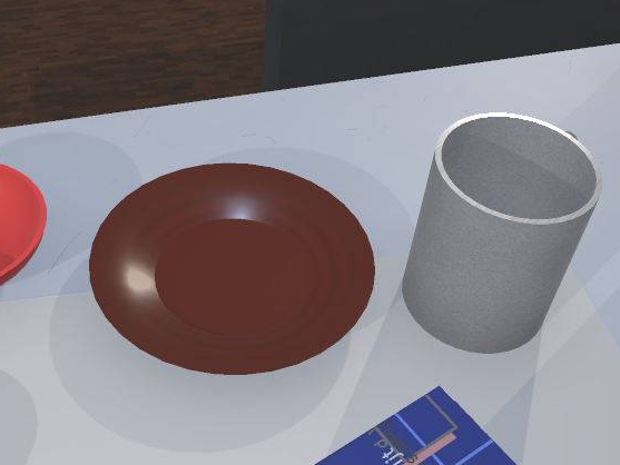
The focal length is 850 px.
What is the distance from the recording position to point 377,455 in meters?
0.247

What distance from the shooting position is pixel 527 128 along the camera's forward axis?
0.446 m

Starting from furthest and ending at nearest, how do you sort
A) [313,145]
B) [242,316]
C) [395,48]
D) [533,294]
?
[395,48] > [313,145] > [242,316] > [533,294]

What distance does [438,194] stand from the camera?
16.27 inches

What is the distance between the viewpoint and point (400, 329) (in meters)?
0.465

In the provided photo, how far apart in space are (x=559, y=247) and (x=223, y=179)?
0.206 metres

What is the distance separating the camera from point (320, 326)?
1.461ft

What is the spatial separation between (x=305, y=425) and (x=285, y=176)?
16.3cm

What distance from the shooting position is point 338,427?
419 millimetres

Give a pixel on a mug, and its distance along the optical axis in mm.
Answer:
[485,253], 407 mm

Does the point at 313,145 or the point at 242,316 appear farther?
the point at 313,145

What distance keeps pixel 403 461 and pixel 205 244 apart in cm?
26.7

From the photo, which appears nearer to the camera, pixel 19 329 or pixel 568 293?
pixel 19 329

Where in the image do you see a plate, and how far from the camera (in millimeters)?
[232,268], 480 millimeters

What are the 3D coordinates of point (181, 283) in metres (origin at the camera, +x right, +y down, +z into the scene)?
(-0.071, 0.028, 0.469)

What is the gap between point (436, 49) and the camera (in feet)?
5.575

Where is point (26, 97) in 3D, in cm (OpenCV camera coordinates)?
(-57.3, -27.3, 171.2)

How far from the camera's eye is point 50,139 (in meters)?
0.550

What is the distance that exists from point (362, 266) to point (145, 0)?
1.681 metres
